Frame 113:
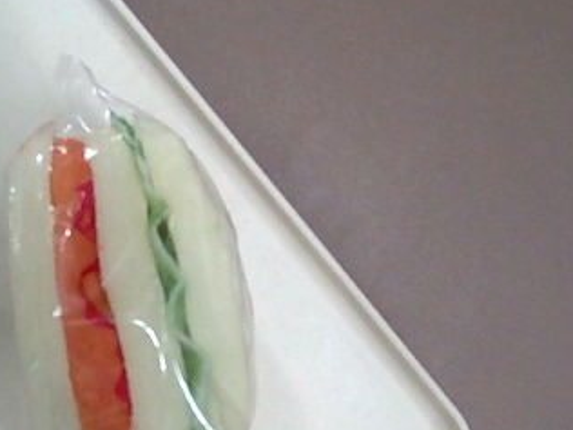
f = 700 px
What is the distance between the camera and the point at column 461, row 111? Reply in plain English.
Close to 28.5cm.
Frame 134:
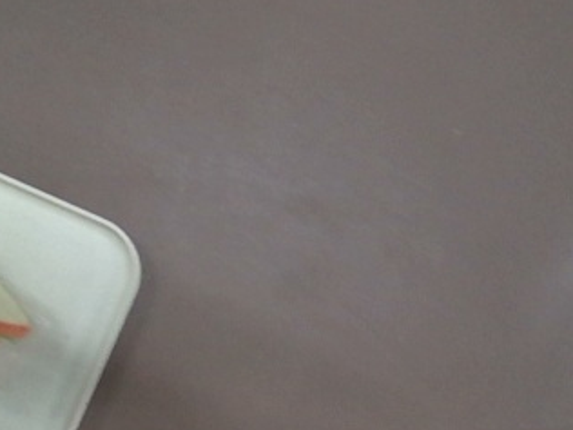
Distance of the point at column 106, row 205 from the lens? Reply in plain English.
Estimated at 43.4cm.
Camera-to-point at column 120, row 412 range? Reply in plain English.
The depth is 43.4cm.
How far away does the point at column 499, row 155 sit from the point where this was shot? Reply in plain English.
It's roughly 48.9cm from the lens.
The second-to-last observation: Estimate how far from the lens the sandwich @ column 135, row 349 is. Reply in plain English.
It's roughly 12.1cm from the lens.
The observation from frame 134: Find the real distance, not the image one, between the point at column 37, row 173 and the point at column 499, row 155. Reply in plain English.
Best guess: 30.1cm.
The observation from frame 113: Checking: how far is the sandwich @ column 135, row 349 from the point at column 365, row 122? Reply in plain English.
It's about 17.6cm.
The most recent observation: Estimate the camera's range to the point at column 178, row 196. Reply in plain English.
44.4cm.
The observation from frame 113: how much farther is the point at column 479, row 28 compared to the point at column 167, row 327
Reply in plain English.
16.1cm farther.
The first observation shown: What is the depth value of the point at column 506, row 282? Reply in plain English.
Roughly 28.8cm.
